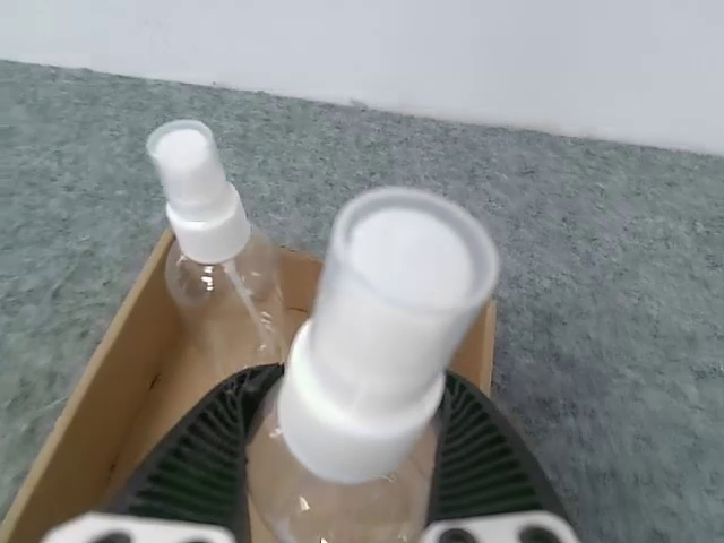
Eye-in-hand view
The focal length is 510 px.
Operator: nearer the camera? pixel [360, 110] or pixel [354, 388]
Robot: I'd say pixel [354, 388].
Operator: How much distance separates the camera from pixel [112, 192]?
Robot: Roughly 321 mm.
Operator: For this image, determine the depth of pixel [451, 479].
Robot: Around 89 mm.
